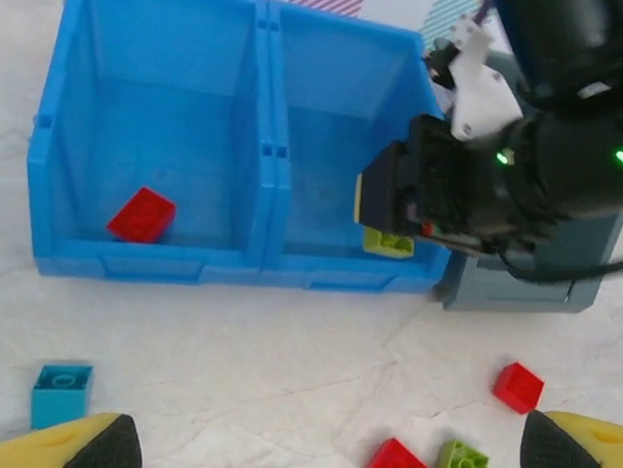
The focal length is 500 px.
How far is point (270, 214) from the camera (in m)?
0.35
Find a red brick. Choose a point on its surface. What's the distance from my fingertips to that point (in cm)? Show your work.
Where the fingertips would meet: at (330, 439), depth: about 9.3 cm
Red brick: at (140, 213), depth: about 39.2 cm
Ahead = object depth - fingertip depth = 39.2 - 9.3 = 29.9 cm
Right of the fingertips: about -14.6 cm
Down from the fingertips: about -6.4 cm
Total distance = sqrt(ahead^2 + right^2 + down^2) = sqrt(29.9^2 + (-14.6)^2 + (-6.4)^2) = 33.9 cm
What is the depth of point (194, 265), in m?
0.36
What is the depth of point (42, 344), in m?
0.35
